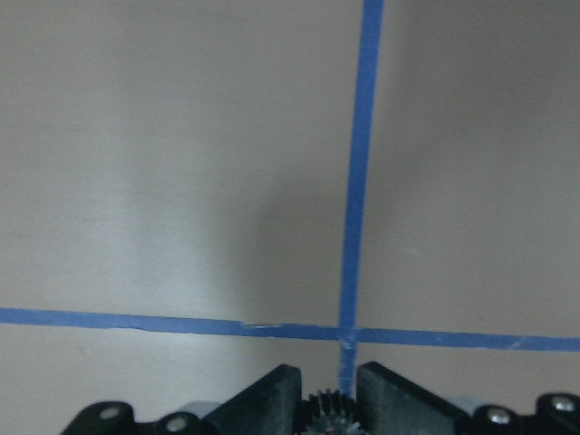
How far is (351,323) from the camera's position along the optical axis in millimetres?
254

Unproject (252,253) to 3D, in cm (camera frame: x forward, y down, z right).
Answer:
(24.2, 2.0, -2.3)

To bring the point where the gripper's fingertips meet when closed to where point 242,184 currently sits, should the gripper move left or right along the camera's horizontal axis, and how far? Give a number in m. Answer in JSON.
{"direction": "left", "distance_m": 0.040}

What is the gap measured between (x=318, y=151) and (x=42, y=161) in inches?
5.89

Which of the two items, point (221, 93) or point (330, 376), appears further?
point (330, 376)

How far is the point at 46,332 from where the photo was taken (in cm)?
25.4

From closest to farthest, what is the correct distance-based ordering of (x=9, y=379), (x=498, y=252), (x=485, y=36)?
1. (x=485, y=36)
2. (x=498, y=252)
3. (x=9, y=379)

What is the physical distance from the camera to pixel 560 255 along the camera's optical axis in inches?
9.57

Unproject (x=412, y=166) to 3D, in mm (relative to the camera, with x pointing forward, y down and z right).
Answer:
(229, -29, 66)

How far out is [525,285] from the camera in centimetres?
24.8

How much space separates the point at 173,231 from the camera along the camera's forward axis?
23.8cm

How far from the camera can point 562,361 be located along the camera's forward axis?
0.858 feet

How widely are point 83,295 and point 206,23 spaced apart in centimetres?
16.9

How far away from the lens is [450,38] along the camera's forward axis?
21.2cm

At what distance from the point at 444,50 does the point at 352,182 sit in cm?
8.1

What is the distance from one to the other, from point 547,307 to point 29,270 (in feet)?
1.008

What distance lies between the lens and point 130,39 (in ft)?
0.693

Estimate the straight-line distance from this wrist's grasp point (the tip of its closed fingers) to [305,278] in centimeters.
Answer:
8.9

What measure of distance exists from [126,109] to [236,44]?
6.7cm

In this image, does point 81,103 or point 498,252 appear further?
point 498,252

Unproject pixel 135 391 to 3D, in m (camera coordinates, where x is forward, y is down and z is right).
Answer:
(0.265, 0.109, -0.099)

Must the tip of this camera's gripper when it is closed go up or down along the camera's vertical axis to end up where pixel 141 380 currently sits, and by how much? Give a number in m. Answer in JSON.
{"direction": "down", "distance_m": 0.044}

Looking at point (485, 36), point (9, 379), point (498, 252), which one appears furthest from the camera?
point (9, 379)

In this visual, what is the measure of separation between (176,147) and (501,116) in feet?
0.570

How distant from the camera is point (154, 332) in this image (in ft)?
0.835

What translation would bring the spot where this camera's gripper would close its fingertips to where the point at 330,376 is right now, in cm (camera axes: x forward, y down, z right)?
(10.3, 4.1, 1.1)
